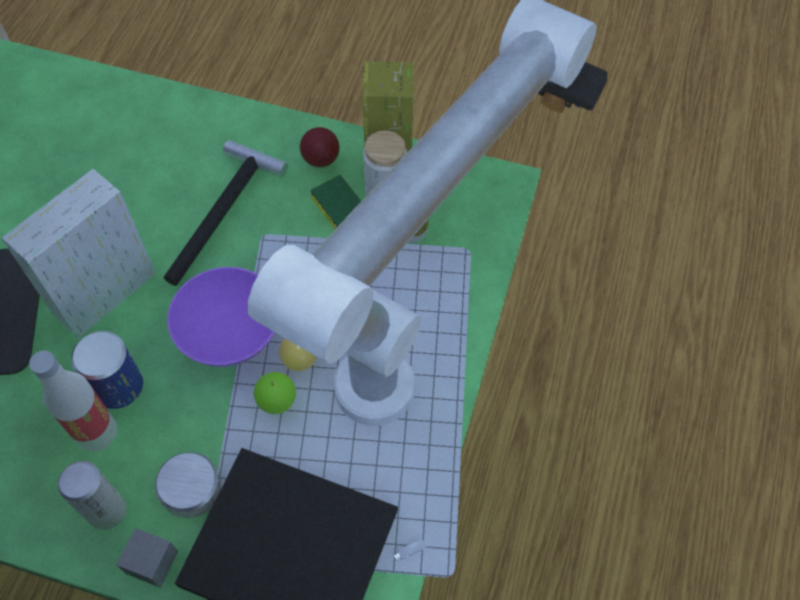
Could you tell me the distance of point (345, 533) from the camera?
1.222m

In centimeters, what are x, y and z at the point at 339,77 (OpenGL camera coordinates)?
(-18.4, 67.6, -280.1)

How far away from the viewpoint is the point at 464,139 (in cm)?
105.6

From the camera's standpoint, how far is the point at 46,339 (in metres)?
1.392

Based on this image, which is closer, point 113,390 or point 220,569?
point 220,569

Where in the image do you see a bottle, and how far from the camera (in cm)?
(74, 403), 118.0 cm

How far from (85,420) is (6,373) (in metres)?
0.219

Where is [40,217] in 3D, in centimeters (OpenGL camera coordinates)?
(-48.3, 11.1, -123.8)

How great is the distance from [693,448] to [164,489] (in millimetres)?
1420

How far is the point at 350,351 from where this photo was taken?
116.1 cm

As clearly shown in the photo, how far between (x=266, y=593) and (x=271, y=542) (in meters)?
0.066

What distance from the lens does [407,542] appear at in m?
1.240

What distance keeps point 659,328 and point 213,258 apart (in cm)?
133.8

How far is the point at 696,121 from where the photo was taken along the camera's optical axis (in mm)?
2720

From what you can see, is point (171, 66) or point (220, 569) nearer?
point (220, 569)

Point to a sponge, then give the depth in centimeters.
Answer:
(335,200), 149.0 centimeters

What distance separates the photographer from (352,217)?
3.217 feet

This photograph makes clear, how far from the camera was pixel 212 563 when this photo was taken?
3.945 ft

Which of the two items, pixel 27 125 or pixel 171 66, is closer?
pixel 27 125
